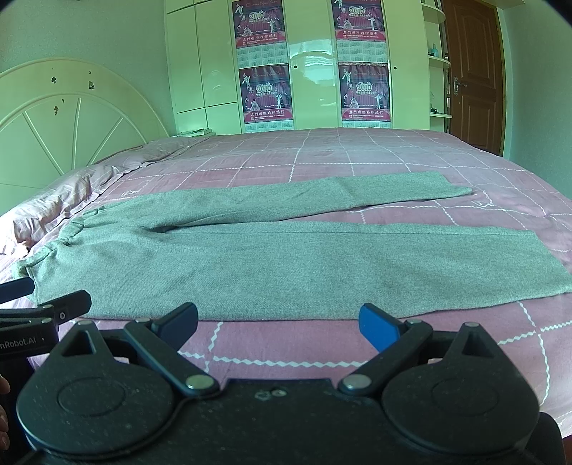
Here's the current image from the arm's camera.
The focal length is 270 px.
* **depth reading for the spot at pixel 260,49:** 160.8cm
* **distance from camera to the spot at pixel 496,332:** 17.6cm
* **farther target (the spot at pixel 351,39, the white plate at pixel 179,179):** not found
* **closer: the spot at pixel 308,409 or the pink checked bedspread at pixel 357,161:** the spot at pixel 308,409
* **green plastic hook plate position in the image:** can't see any green plastic hook plate
